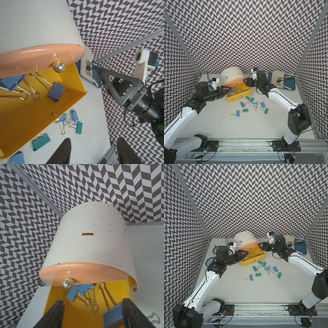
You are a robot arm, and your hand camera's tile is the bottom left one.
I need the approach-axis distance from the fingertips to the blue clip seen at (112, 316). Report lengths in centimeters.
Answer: Roughly 5.0 cm ahead of the tips.
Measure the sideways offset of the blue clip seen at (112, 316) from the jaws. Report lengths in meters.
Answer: Maybe 0.049 m right.
